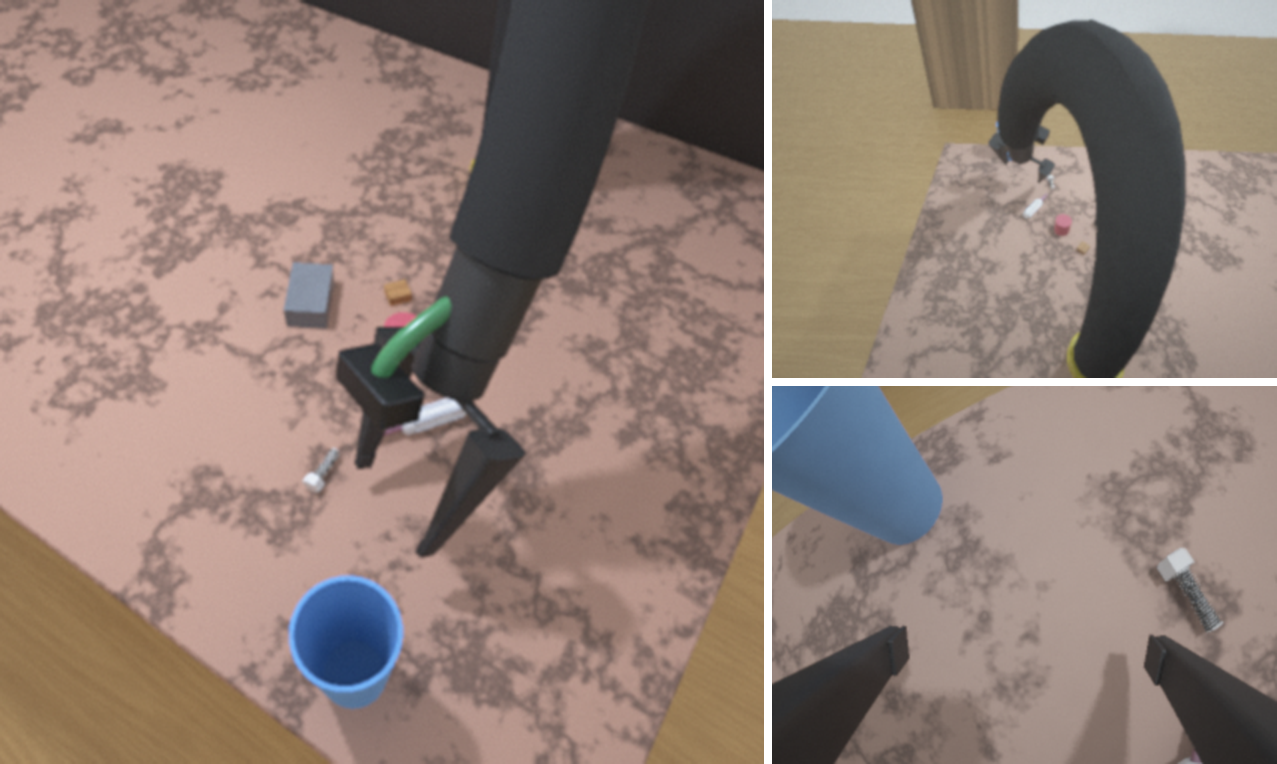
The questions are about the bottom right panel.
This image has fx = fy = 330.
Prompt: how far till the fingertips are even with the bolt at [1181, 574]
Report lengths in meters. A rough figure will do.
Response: 0.03 m

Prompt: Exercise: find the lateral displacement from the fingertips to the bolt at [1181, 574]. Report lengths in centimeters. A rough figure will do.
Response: 7 cm to the right

